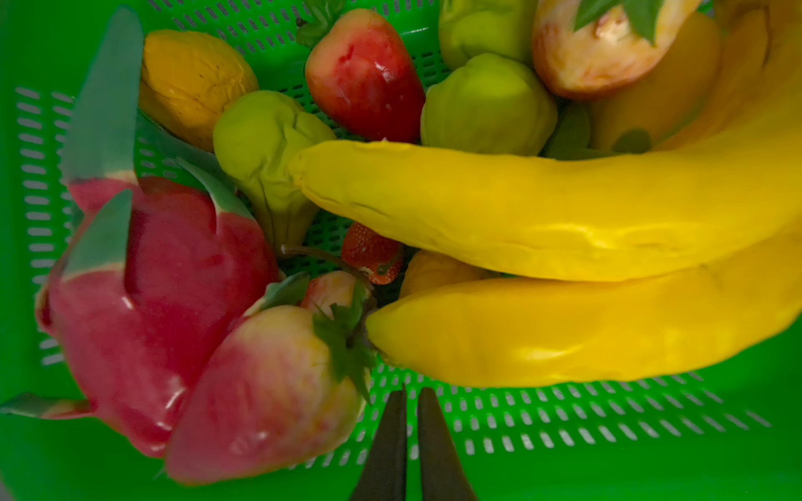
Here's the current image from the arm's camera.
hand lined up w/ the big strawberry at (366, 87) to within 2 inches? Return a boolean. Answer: False
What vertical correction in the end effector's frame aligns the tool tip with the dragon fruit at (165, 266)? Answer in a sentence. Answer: The up/down offset of the dragon fruit at (165, 266) from the tool axis, in the gripper's own frame, is 1.2 inches up.
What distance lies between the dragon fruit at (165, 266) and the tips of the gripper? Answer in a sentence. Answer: It measures 4.2 inches.
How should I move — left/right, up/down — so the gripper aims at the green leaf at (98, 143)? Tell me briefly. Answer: Roughly 5.4 inches to the left and 2.7 inches up.
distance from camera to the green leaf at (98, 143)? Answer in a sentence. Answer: The green leaf at (98, 143) sits about 5.0 inches away.
